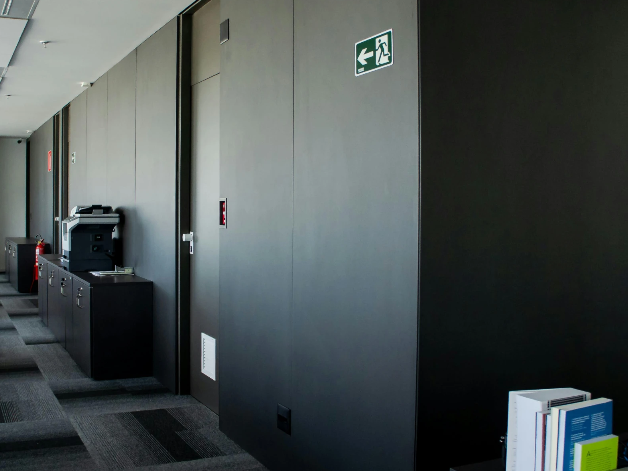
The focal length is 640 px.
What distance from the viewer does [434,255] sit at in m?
2.25

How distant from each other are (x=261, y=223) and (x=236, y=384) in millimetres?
920

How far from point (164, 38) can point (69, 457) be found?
2.99 meters

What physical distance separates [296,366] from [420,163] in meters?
1.20

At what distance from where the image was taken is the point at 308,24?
2825mm

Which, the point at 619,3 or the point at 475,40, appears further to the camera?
the point at 619,3

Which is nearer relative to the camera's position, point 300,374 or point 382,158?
point 382,158

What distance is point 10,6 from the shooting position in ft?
13.0

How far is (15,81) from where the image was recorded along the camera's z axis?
258 inches

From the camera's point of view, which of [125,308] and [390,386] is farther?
[125,308]

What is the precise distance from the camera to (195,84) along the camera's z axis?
4379 millimetres

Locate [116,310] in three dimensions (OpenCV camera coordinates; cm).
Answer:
(-148, 56, 473)

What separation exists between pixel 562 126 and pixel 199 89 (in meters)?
2.51

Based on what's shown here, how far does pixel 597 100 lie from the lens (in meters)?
2.70

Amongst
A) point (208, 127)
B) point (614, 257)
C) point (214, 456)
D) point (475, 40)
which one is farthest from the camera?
point (208, 127)

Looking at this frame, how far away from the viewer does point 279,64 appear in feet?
9.99

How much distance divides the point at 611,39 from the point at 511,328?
129cm

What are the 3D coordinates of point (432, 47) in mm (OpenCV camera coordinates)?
(405, -646, 2222)

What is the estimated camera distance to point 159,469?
3172 mm

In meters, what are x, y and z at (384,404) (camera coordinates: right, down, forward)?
(0.25, 0.61, 2.41)

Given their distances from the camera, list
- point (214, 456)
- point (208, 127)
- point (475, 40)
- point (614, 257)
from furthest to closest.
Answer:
point (208, 127) → point (214, 456) → point (614, 257) → point (475, 40)

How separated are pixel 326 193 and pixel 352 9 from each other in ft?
2.45

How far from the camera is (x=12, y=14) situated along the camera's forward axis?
13.6 feet
